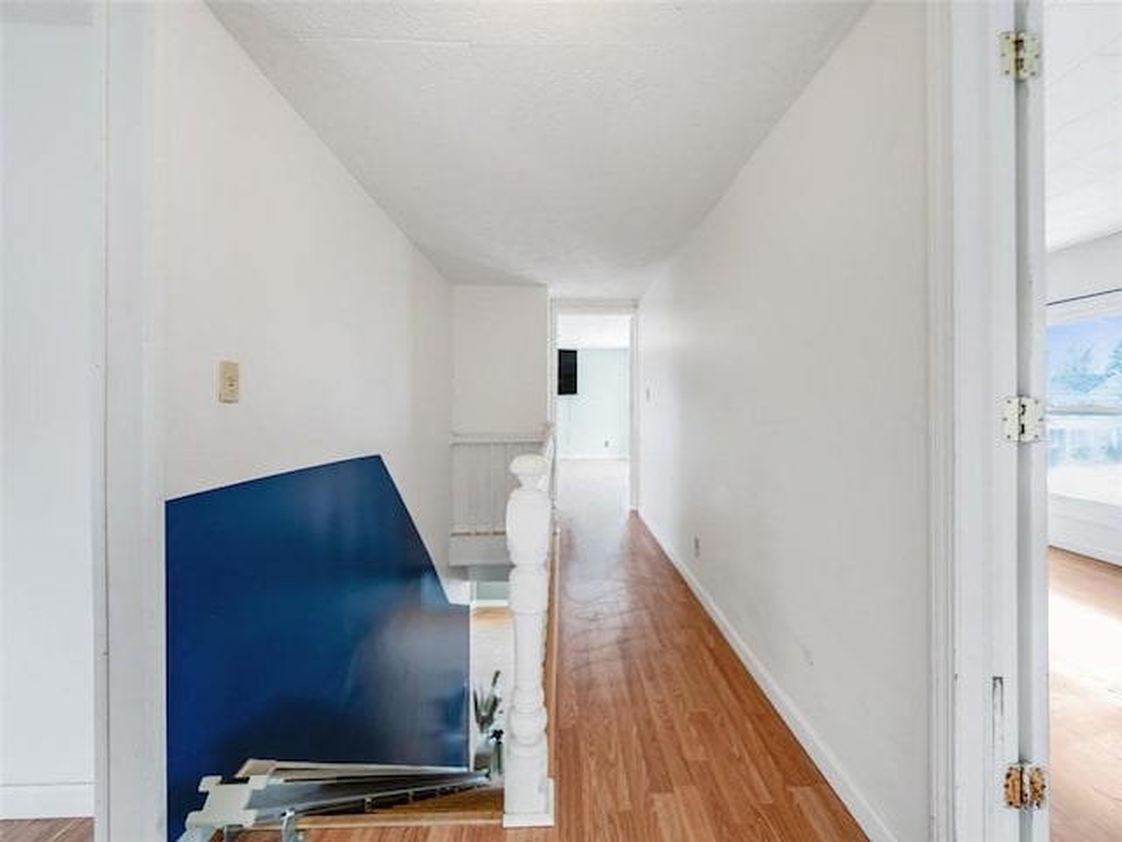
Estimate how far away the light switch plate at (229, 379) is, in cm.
143.3
